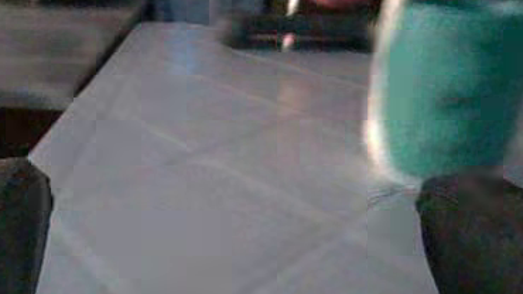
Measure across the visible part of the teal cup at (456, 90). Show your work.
Real size ≈ 7.6 cm
Opposite edges: (370, 71), (522, 106)
Apparent size = √((522 - 370)² + (106 - 71)²) = 156 px
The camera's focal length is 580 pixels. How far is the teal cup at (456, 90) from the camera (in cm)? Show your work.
Depth = focal length × real size / apparent size = 580 × 7.6 / 156 = 28.3 cm
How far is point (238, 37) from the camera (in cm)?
62.9
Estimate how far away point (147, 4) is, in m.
0.955
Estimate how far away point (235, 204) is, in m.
0.284
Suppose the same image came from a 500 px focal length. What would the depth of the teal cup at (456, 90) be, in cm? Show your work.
Depth = focal length × real size / apparent size = 500 × 7.6 / 156 = 24.4 cm
